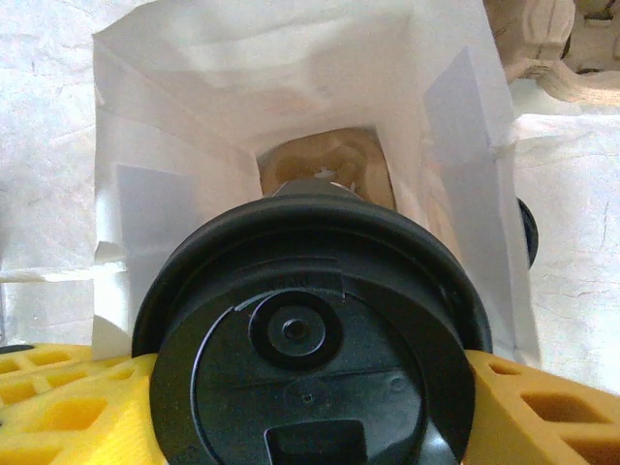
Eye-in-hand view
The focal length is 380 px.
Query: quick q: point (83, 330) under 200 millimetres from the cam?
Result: No
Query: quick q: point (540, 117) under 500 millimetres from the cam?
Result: Yes
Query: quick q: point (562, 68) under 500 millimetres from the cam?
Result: Yes
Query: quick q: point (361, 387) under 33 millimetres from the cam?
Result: No
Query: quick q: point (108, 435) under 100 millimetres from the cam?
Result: Yes
